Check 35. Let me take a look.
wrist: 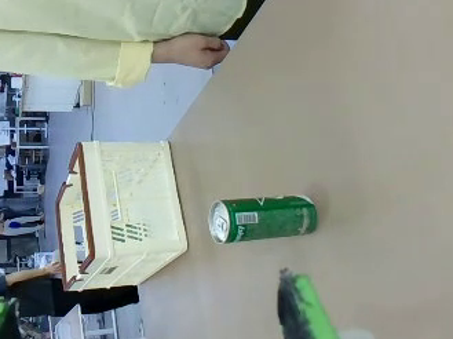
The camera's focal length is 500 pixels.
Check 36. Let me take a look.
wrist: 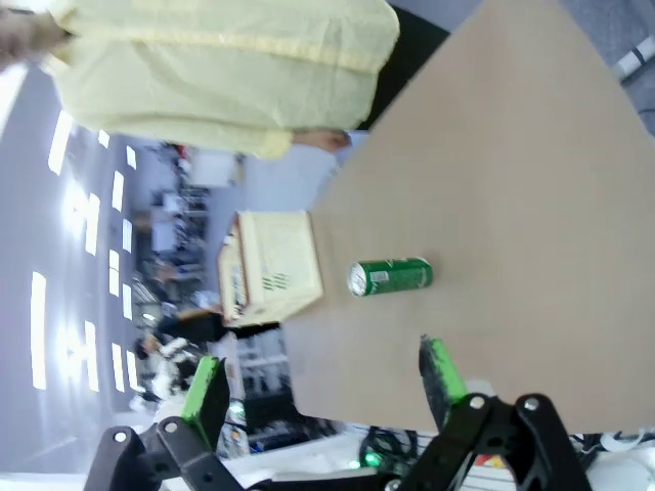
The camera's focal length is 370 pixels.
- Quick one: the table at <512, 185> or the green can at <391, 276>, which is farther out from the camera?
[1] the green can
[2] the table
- 1
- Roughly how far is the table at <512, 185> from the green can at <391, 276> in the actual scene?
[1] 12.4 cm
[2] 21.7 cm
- 2
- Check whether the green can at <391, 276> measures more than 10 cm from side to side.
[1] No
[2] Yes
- 1
